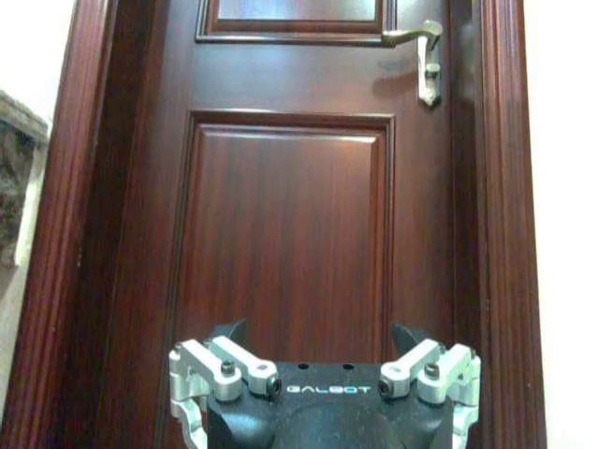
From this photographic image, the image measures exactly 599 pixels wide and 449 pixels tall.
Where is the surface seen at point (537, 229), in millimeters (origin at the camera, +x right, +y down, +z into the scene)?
(360, 4, 467)

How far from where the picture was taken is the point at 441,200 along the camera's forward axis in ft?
1.902

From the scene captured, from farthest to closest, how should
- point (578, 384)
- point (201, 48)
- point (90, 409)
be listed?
point (201, 48)
point (90, 409)
point (578, 384)

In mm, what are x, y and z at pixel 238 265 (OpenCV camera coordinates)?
(-135, 57, 594)

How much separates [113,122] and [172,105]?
120 mm

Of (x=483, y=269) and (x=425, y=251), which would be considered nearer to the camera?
(x=483, y=269)

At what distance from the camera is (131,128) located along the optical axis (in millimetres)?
632

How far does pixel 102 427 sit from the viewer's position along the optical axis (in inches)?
22.02

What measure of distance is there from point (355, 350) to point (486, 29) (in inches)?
18.91

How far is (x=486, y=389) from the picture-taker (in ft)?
1.413

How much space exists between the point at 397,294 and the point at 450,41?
0.407m

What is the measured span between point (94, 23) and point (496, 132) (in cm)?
73.5

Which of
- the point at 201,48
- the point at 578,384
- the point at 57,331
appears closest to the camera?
the point at 578,384

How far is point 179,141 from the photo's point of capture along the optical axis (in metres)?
0.640

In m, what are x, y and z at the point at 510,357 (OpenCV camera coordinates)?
(0.291, 0.141, 0.427)

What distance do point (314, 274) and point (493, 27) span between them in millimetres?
450

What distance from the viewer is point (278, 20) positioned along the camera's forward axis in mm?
672

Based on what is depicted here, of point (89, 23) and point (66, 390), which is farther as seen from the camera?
point (89, 23)

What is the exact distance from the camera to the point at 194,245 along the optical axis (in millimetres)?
605

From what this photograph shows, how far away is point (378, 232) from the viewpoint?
58.2 centimetres

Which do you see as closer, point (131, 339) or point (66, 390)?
point (66, 390)

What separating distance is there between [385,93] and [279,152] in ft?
0.781

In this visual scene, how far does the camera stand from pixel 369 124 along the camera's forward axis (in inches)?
24.34
